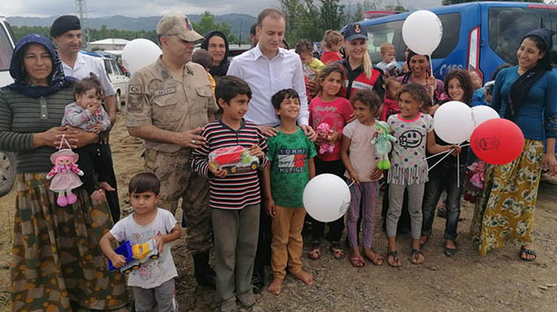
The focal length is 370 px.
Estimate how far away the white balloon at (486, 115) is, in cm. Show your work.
Edges: (474, 124), (499, 114)
Actual span ≈ 21.2 cm
Span in the image = √((499 − 474)² + (124 − 114)²) = 27 px
Depth = focal length × actual span / span in the image = 370 × 21.2 / 27 = 290.5 cm
